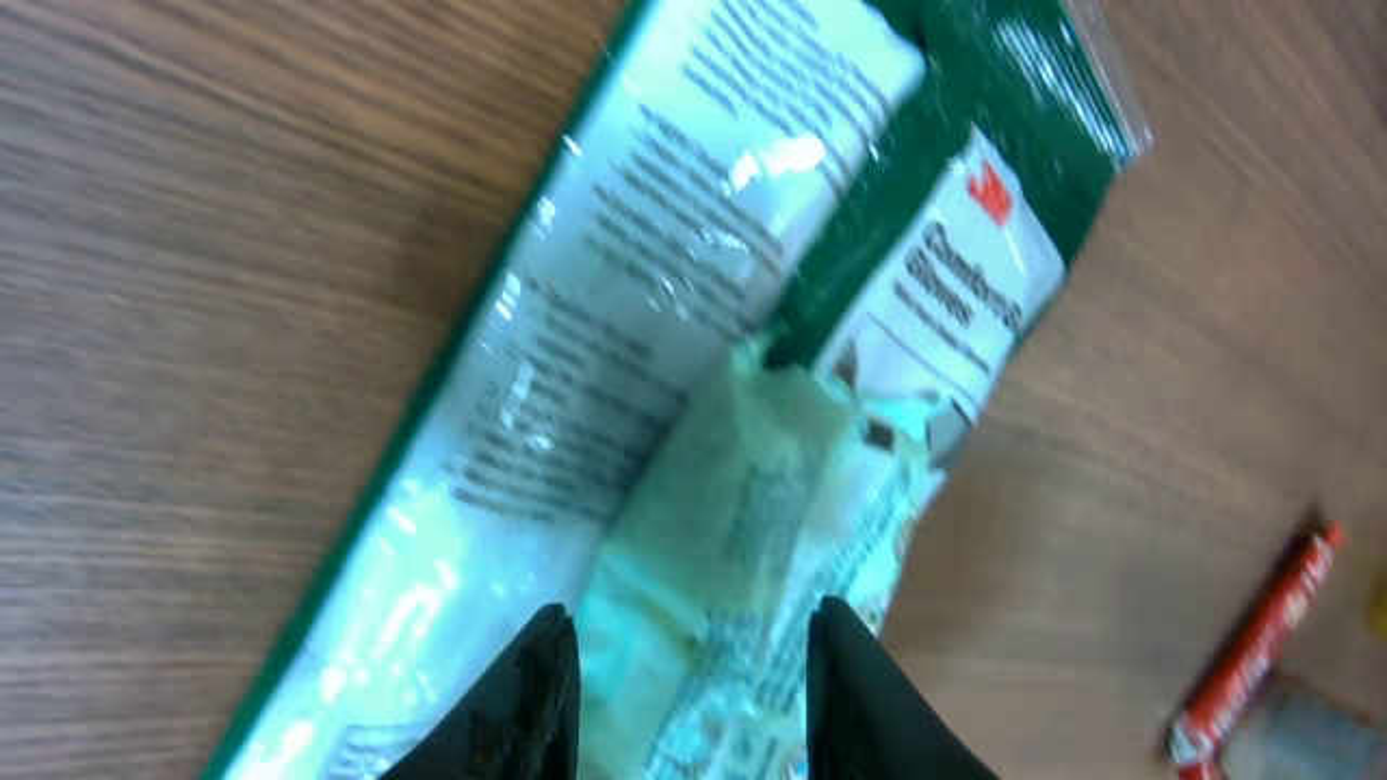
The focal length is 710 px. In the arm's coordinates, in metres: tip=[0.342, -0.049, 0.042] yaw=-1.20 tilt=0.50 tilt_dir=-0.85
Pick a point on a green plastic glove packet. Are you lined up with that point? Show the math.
Green plastic glove packet: pixel (776, 120)
Where the gripper would land: (580, 505)
Error right in the picture: about 0.039 m
Error up in the picture: about 0.071 m
Picture right, in the arm's axes = (cos(yaw), sin(yaw)) = (cos(-1.20), sin(-1.20)) = (0.362, -0.932)
Picture up, in the arm's axes = (-sin(yaw), cos(yaw)) = (0.932, 0.362)
Move = error right * picture right + error up * picture up = 0.039 * (0.362, -0.932) + 0.071 * (0.932, 0.362) = (0.080, -0.011) m
Target = tip + move = (0.342, -0.049) + (0.080, -0.011) = (0.422, -0.060) m
Length of the move = sqrt(0.080^2 + (-0.011)^2) = 0.081 m
Lined up (within 0.02 m)? 0.081 >= 0.02, so no
